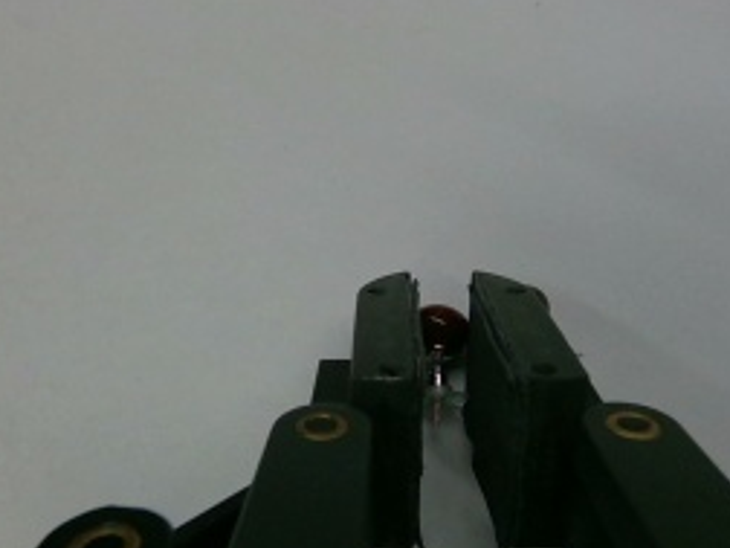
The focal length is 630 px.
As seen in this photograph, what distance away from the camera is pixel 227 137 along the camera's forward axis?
14.7cm

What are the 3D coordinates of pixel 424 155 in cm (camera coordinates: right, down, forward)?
(1.3, -2.6, 13.8)

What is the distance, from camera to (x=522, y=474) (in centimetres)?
7.2

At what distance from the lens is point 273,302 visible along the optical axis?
0.123 metres

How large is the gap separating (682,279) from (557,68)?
0.060m

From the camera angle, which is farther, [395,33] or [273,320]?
[395,33]

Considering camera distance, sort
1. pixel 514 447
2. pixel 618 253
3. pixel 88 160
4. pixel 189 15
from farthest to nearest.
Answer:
pixel 189 15 → pixel 88 160 → pixel 618 253 → pixel 514 447

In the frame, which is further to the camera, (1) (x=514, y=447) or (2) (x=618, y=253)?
(2) (x=618, y=253)

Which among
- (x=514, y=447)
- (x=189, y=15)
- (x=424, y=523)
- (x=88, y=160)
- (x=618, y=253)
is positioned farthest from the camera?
(x=189, y=15)

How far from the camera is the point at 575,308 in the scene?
0.378ft

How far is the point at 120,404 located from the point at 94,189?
53 mm

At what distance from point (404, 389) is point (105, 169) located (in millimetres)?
104

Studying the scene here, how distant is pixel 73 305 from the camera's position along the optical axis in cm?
12.8

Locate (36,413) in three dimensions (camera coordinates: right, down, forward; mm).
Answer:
(-60, 26, 117)

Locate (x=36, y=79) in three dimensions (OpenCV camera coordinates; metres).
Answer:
(-0.084, -0.050, 0.164)

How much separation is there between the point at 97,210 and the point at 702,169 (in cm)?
12.9

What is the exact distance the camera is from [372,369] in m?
0.074

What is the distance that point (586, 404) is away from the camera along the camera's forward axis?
7.1 cm

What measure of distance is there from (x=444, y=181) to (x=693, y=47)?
0.070 m

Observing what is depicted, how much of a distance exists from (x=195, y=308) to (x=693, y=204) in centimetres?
10.1

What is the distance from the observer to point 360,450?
64mm

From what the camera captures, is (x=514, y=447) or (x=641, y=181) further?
(x=641, y=181)

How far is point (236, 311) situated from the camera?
12.3 centimetres
